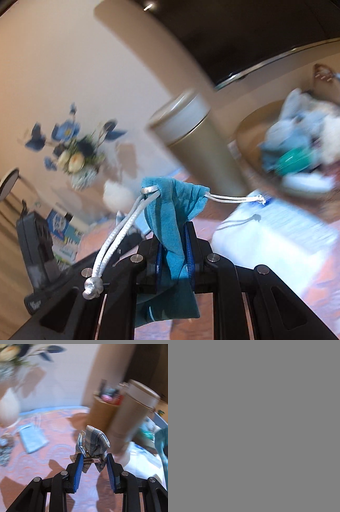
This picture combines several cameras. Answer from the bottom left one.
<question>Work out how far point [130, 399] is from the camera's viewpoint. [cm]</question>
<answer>approximately 15.8 cm</answer>
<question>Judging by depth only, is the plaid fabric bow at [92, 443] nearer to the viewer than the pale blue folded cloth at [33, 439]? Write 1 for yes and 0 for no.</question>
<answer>1</answer>
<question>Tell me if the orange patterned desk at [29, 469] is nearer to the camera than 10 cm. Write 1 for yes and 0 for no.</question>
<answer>0</answer>
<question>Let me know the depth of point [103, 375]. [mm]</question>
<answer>approximately 362 mm</answer>
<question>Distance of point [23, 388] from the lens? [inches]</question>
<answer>approximately 10.8 in</answer>
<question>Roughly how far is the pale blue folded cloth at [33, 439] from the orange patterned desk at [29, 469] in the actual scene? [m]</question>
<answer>approximately 0.079 m</answer>
